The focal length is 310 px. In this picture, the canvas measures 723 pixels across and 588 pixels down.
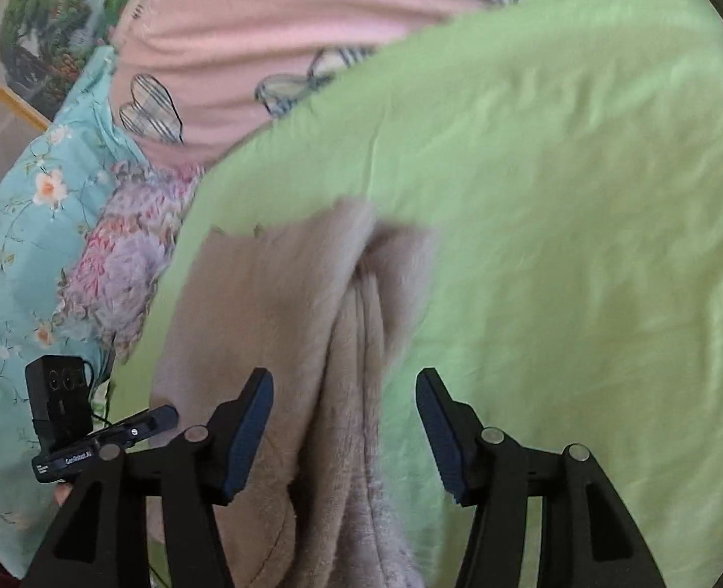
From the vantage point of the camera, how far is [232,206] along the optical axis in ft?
1.356

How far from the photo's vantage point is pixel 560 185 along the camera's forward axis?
0.159 m

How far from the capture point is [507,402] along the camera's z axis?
137 mm

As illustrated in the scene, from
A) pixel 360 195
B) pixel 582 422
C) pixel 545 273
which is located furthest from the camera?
pixel 360 195

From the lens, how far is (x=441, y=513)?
12.5cm

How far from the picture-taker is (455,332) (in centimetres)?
17.6

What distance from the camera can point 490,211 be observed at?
188mm

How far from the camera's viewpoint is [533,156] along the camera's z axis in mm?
177

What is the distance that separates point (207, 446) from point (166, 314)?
18.54 inches

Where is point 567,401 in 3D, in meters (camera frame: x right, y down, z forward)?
(0.096, 0.049, 0.115)

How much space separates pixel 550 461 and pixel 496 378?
0.261 ft

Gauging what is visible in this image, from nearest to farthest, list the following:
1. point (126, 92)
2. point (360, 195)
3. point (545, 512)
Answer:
point (545, 512), point (360, 195), point (126, 92)

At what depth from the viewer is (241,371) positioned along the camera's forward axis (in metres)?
0.164

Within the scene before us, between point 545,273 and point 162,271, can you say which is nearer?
point 545,273

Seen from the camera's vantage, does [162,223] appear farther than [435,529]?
Yes

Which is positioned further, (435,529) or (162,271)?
(162,271)

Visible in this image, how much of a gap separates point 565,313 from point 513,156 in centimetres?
11.9

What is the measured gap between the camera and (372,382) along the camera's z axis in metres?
0.147

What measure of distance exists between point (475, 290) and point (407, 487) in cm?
11.8

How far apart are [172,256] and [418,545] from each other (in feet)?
2.003

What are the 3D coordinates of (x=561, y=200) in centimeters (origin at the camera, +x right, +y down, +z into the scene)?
(12.3, -5.6, 15.7)

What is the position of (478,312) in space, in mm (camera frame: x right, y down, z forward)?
(67, 11, 172)

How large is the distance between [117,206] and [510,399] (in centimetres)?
77.0
